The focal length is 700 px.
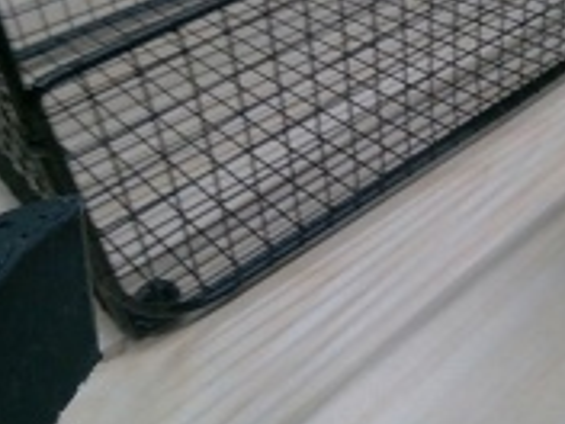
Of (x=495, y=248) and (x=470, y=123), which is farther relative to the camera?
(x=470, y=123)

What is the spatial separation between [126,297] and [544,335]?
0.414 feet

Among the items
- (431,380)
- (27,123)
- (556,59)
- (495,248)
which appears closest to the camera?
(27,123)

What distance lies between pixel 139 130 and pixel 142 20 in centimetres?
10.5

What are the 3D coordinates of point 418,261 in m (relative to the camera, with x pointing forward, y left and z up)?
(0.238, -0.047, -0.017)

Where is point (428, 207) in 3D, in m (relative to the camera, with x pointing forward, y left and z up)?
(0.257, -0.055, 0.002)

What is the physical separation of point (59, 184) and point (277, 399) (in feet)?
0.28

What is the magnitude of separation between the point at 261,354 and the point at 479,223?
0.09m

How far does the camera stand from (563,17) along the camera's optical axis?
0.34 meters

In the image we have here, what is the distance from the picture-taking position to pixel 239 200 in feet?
0.89

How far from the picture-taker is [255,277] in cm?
24.0

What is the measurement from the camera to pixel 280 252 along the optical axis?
242 mm

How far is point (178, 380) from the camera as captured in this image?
21.7 cm

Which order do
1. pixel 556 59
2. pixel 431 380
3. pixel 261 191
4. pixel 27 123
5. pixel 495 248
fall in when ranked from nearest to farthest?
pixel 27 123
pixel 431 380
pixel 495 248
pixel 261 191
pixel 556 59

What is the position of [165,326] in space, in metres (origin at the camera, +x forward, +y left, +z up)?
(0.230, 0.037, -0.036)

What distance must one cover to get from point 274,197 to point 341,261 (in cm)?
4.3

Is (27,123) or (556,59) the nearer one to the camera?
(27,123)

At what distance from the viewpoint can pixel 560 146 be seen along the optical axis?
10.75 inches

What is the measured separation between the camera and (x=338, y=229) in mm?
254

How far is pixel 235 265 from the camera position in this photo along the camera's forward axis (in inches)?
9.40

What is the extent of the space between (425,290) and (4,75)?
0.459 ft

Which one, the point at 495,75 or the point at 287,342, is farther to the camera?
the point at 495,75

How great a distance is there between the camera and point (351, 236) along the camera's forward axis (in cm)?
25.1
